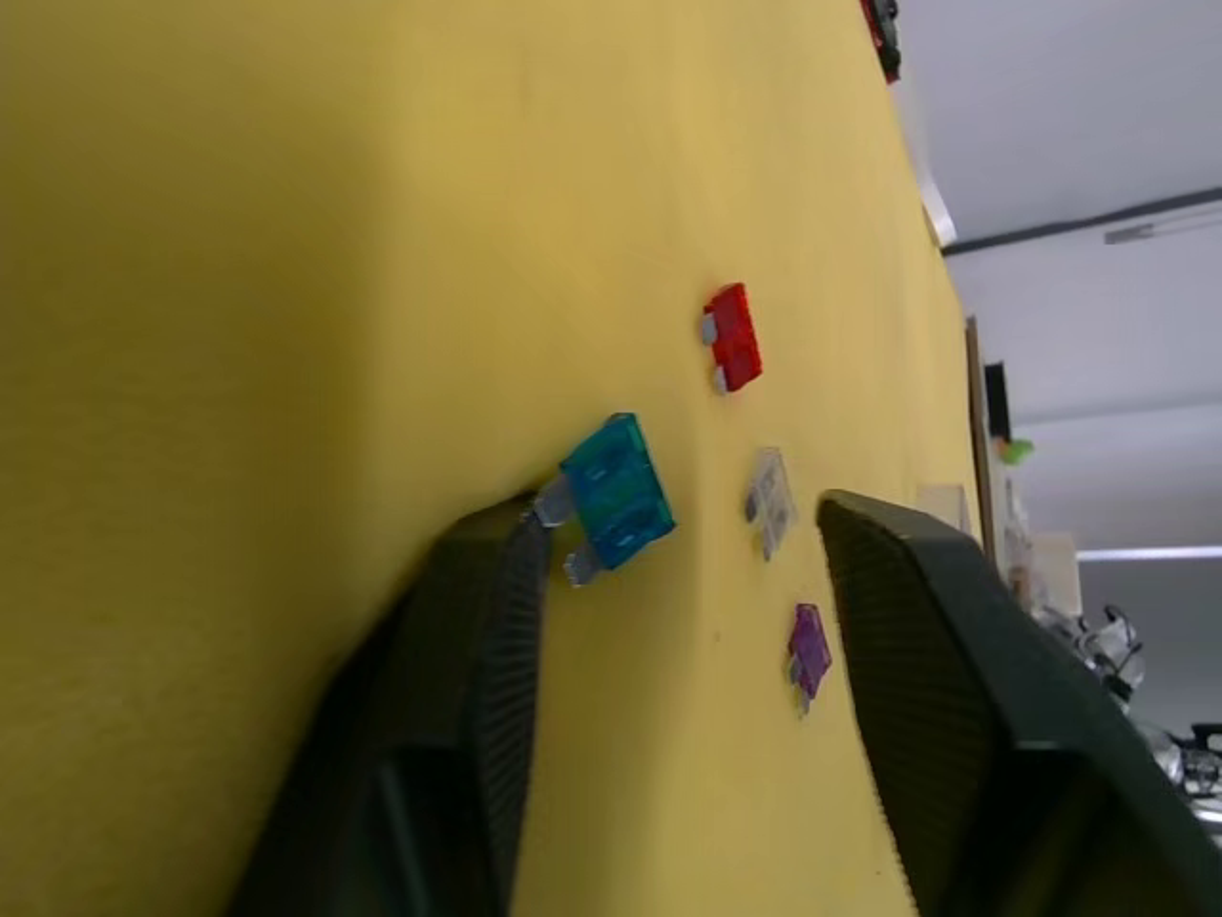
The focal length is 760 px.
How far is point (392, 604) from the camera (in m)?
0.07
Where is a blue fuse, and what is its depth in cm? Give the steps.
Pixel: (615, 493)
Opposite edges: (577, 449), (631, 554)
Apparent size = √((631 - 577)² + (554 - 449)²) = 118 px
Physical size ≈ 1.6 cm
Depth = focal length · physical size / apparent size = 760 · 1.6 / 118 = 10.3 cm
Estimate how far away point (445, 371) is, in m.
0.08
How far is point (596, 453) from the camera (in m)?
0.10
